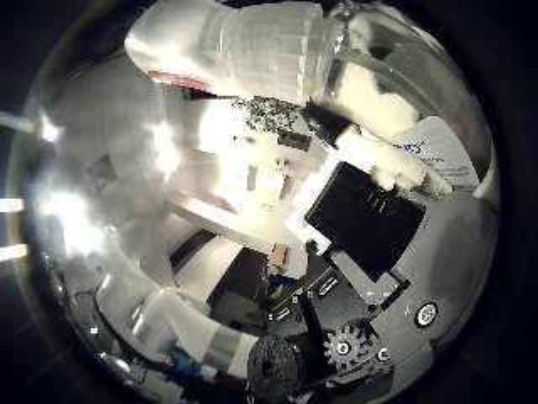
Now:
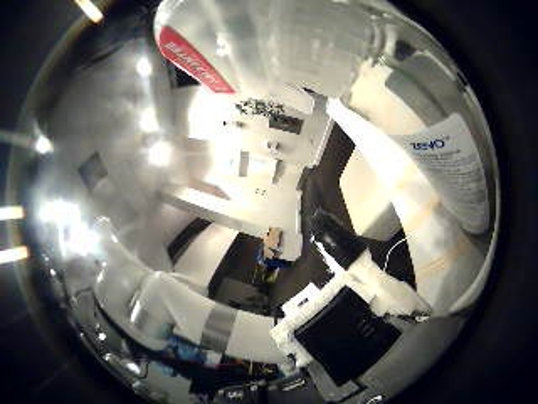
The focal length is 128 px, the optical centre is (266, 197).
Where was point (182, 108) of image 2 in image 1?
[194, 120]
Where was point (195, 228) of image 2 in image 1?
[199, 240]
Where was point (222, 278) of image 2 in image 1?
[223, 291]
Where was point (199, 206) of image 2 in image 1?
[205, 218]
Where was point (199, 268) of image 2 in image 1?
[199, 281]
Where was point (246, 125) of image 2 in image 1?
[255, 141]
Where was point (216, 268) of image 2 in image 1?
[216, 282]
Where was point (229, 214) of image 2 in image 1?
[234, 228]
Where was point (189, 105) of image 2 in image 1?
[201, 118]
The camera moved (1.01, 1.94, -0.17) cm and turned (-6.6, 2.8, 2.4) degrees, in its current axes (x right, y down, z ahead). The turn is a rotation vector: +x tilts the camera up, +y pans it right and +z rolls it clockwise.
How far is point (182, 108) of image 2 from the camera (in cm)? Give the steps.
In image 1: (194, 120)
Lens distortion: too large to triangulate
Estimated depth ≈ 271.2 cm
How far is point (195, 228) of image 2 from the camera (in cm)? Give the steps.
In image 1: (199, 240)
Lens distortion: too large to triangulate
Estimated depth ≈ 508.1 cm
